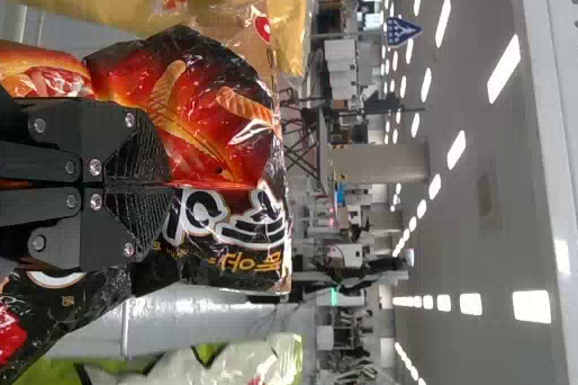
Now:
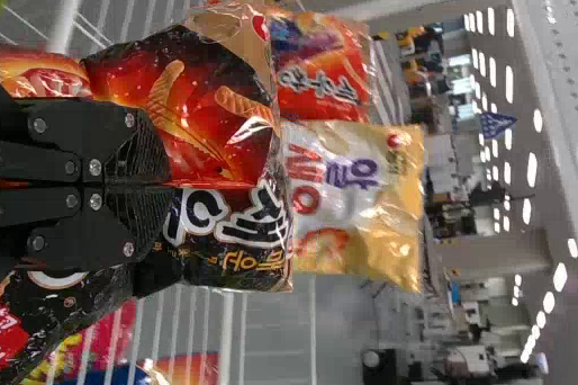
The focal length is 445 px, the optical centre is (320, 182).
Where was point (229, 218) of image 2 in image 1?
moved
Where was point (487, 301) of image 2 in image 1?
[368, 206]
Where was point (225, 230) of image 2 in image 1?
moved
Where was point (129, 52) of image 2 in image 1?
on the gripper
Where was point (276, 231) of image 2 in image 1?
moved
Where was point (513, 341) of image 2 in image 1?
[385, 243]
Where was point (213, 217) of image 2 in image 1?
moved
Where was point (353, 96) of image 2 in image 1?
out of view
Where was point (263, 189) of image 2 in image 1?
moved
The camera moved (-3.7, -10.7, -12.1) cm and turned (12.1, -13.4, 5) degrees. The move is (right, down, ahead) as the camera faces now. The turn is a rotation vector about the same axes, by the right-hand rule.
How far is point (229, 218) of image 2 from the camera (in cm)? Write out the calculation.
Match in image 1: it moved, so can't triangulate
Estimated depth: about 18.6 cm
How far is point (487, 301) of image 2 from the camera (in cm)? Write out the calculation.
Match in image 1: (368, 206)
Lens distortion: small
Without the rotation = (368, 206) rotated by (-12.1, 13.4, -5) degrees = (489, 298)
Disparity in y = 298 - 301 = -3 px, too small to triangulate
Estimated depth: about 607.1 cm
